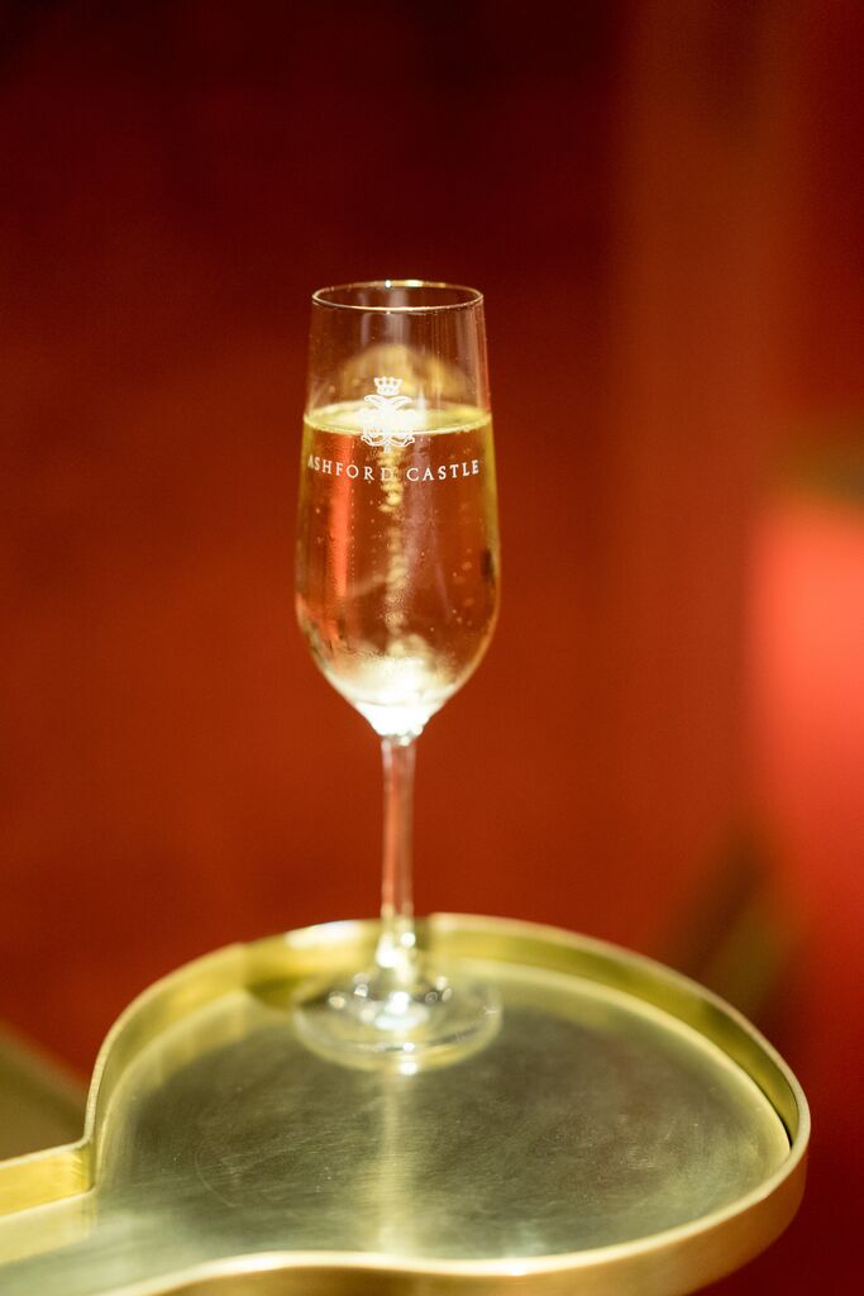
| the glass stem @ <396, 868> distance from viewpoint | 77.0 cm |
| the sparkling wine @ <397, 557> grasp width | 5.6 cm |
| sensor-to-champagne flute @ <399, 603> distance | 71.2 cm |
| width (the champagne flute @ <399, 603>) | 5.5 cm |
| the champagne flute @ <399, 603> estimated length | 22.1 cm |
